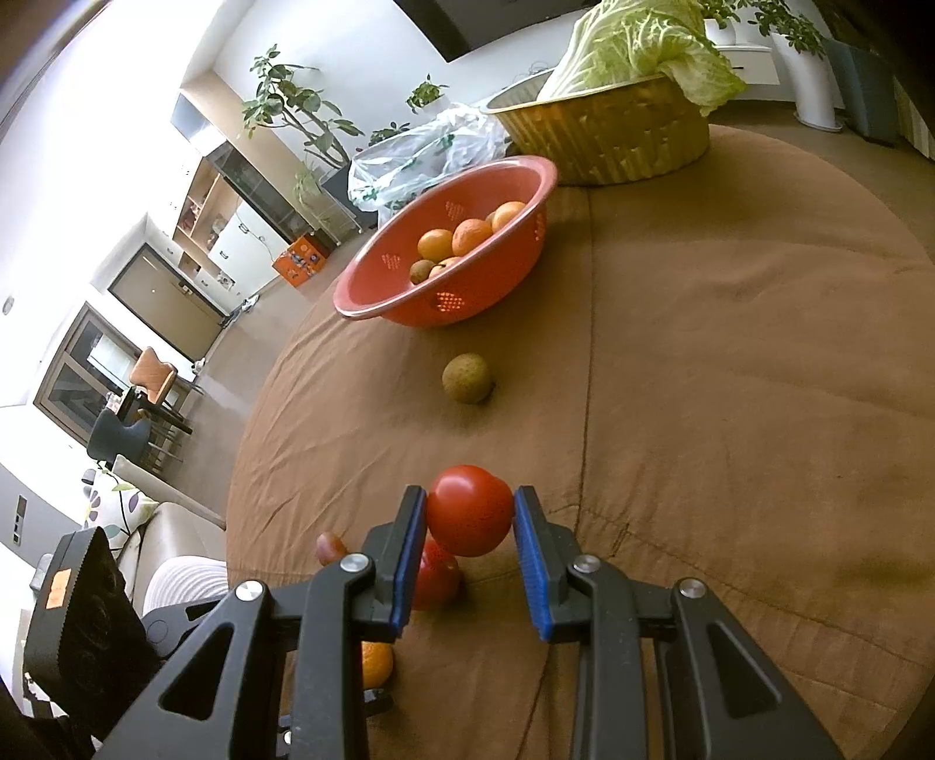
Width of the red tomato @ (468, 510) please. approx. 3.0 cm
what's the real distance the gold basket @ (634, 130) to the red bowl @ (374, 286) approx. 25.8 cm
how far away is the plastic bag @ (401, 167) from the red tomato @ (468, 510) approx. 34.0 cm
